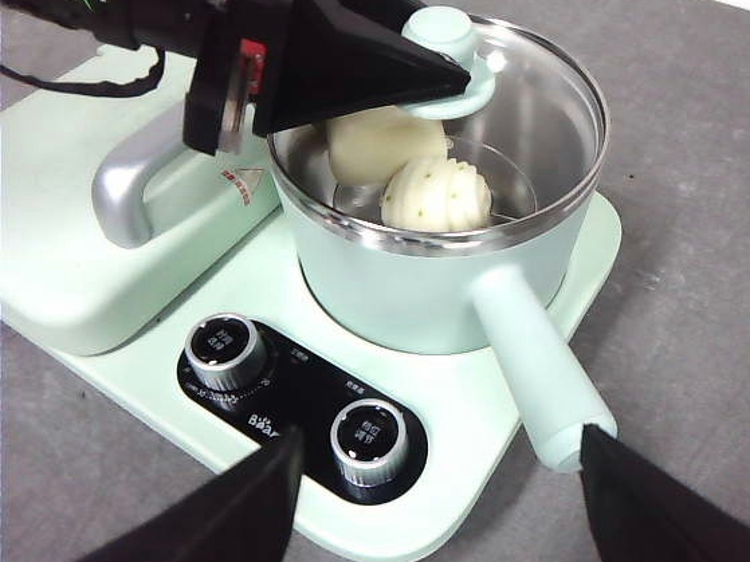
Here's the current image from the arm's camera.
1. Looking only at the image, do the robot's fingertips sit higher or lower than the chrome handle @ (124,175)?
lower
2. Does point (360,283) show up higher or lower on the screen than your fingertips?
higher
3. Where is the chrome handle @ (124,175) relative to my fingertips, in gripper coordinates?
left 14.5 centimeters, up 2.5 centimeters, forward 17.7 centimeters
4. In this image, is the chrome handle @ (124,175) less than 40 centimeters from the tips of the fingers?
yes
